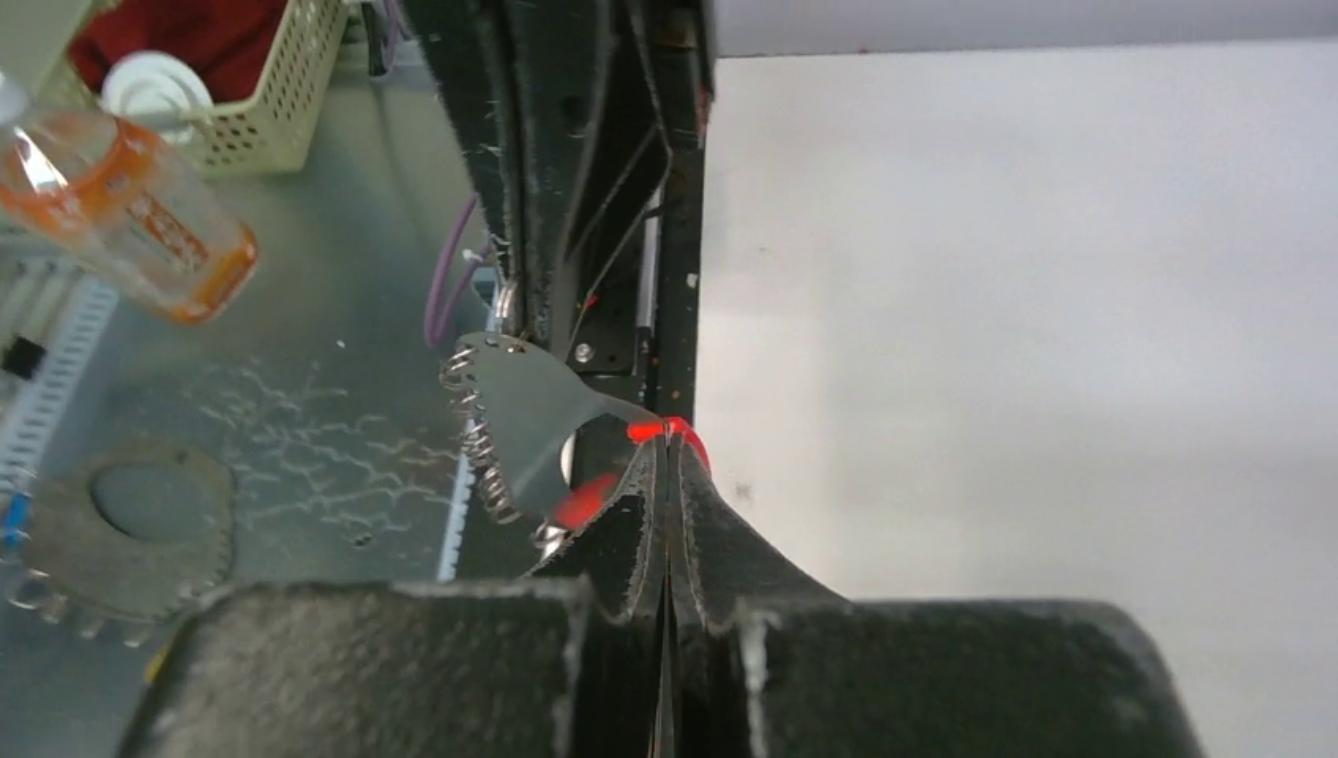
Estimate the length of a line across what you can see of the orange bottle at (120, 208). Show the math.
Real size ≈ 10.3 cm
Edges: (83, 267), (164, 143)
Size in pixels = sqrt((164 - 83)^2 + (267 - 143)^2) = 148 px
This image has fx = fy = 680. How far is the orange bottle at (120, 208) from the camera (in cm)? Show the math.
Distance = focal length * real size / size in pixels = 680 * 10.3 / 148 = 47.3 cm
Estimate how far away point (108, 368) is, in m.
0.543
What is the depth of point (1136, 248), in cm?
52.5
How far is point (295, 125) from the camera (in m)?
0.617
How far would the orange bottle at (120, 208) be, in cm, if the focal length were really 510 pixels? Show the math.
Distance = focal length * real size / size in pixels = 510 * 10.3 / 148 = 35.5 cm
